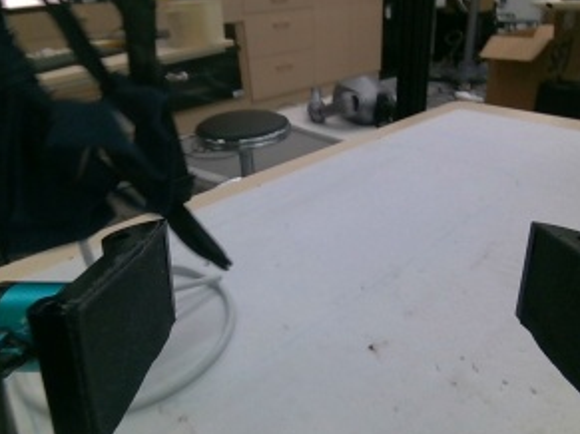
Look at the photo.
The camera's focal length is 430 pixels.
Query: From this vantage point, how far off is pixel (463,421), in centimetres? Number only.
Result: 21.4
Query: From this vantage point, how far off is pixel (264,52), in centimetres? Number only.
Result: 283.1
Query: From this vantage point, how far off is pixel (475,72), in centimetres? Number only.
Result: 329.1
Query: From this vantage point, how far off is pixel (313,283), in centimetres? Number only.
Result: 32.0
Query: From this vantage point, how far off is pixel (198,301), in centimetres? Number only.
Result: 31.2
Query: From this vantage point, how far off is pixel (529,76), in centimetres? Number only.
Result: 200.6
